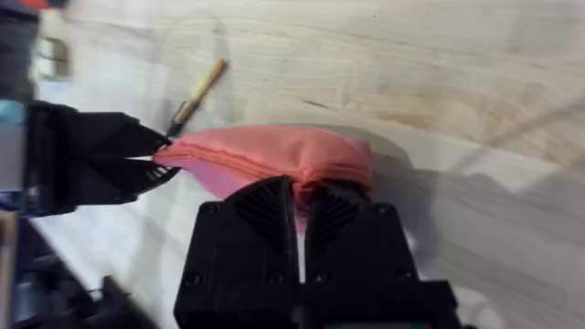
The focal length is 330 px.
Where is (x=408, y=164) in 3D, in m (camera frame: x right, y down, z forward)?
(0.090, 0.004, 0.269)

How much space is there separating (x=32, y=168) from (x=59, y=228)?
55.8cm

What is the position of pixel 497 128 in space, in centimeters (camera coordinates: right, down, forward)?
(13.9, -2.2, 23.0)

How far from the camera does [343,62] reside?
0.30 meters

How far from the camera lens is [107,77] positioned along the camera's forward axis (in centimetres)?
58.0

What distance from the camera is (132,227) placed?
1.783 ft

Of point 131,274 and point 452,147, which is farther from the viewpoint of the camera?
point 131,274

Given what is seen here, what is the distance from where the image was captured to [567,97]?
0.679 feet

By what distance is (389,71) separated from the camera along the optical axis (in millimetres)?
274

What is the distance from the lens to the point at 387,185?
0.28 metres

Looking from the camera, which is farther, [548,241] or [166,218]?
[166,218]

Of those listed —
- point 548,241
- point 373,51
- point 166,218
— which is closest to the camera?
point 548,241

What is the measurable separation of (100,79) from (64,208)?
15.00 inches

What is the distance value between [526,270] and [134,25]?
1.892ft

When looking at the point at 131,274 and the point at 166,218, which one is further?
the point at 131,274

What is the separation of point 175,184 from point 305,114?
23.9 cm

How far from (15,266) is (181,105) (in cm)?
139.5

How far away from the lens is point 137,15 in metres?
0.52

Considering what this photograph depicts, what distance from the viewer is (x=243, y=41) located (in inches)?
14.79

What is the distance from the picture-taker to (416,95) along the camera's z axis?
0.26m

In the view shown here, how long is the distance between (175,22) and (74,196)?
0.27 meters

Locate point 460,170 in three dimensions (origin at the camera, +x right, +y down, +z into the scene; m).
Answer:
(0.120, 0.008, 0.246)

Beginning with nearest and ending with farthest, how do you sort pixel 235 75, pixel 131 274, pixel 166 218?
pixel 235 75 → pixel 166 218 → pixel 131 274
